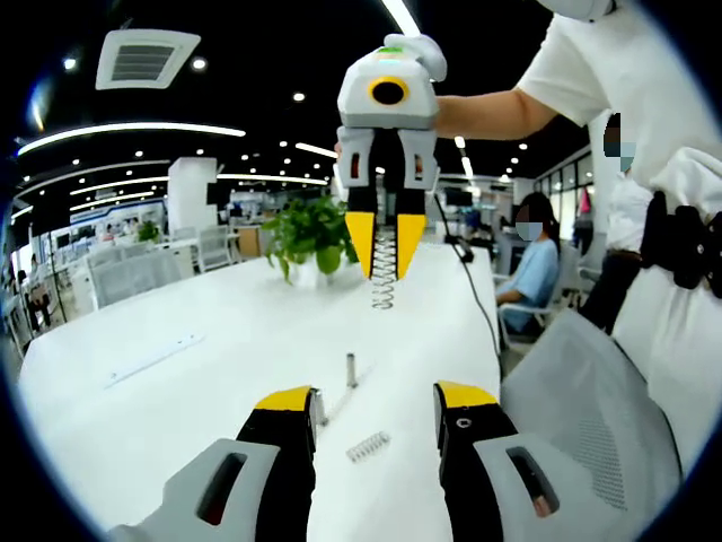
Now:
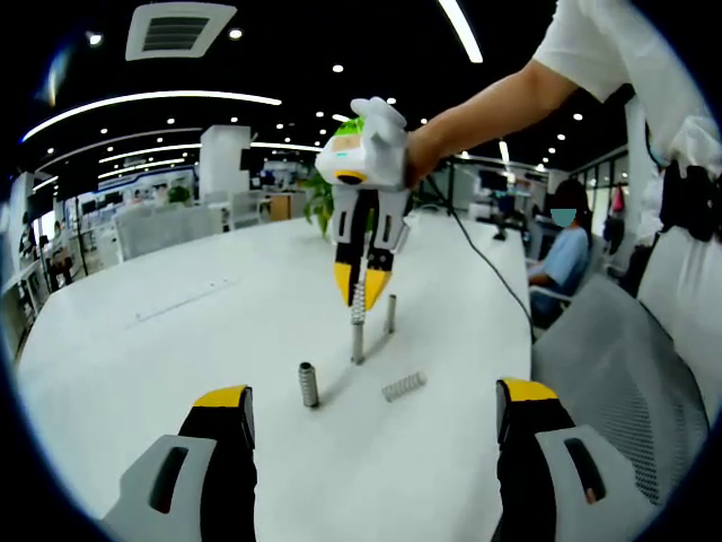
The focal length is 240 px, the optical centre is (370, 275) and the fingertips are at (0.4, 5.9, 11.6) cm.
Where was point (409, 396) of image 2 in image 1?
[373, 456]
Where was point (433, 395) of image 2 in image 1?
[398, 453]
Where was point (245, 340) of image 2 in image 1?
[218, 401]
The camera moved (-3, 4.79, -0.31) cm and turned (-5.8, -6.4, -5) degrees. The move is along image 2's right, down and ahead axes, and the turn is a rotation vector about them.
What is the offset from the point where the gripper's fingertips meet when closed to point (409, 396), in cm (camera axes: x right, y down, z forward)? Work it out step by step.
In image 1: (373, 456)
Lens distortion: too large to triangulate
Depth ≈ 23.7 cm
Right of the camera ≈ 4.2 cm
Down from the camera ≈ 13.2 cm
From the fingertips = (right, down, depth) − fingertips = (4.2, 13.2, 23.7) − (0.4, 5.9, 11.6) = (3.8, 7.3, 12.1) cm
Would the fingertips close on that exact spot? no
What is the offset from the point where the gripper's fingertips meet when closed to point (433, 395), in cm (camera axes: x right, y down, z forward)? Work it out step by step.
In image 1: (398, 453)
Lens distortion: too large to triangulate
Depth ≈ 23.7 cm
Right of the camera ≈ 7.0 cm
Down from the camera ≈ 13.4 cm
From the fingertips = (right, down, depth) − fingertips = (7.0, 13.4, 23.7) − (0.4, 5.9, 11.6) = (6.6, 7.5, 12.1) cm
Would the fingertips close on that exact spot? no
